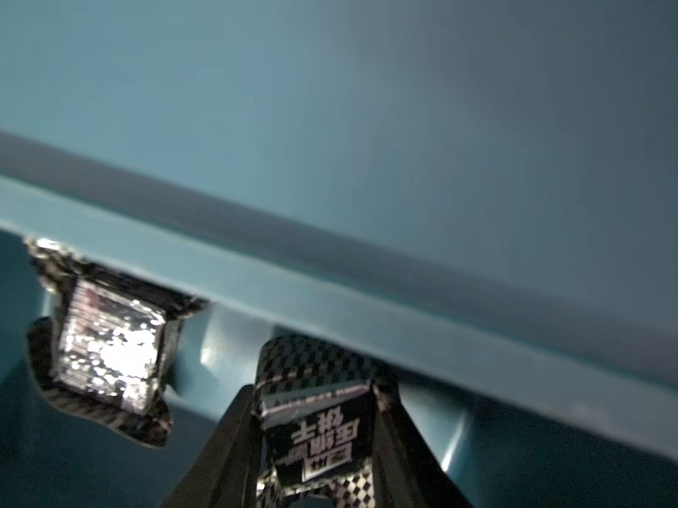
(1) Could you work out the distance between pixel (309, 418) and pixel (58, 270) (cm)? Format: JSON
Solution: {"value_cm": 9.0}
(2) Could you work out the distance between pixel (126, 386) and pixel (195, 399) (cm)? Format: JSON
Solution: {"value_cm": 2.7}
(3) Could you work out the distance between pixel (106, 442) and pixel (132, 370) (cm)? Format: JSON
Solution: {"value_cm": 5.1}
(4) Report the depth value at pixel (195, 399). [cm] Format: JSON
Solution: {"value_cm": 11.1}
(5) How far does the camera sit from pixel (132, 370) (cm)? Format: JSON
Solution: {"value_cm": 9.2}
(6) What's the range from the camera to pixel (58, 270) (cm)? Format: JSON
Solution: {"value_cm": 8.3}
(7) What's nearer the camera in this picture, pixel (47, 376) or pixel (106, 442)? Format: JSON
Solution: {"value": "pixel (47, 376)"}
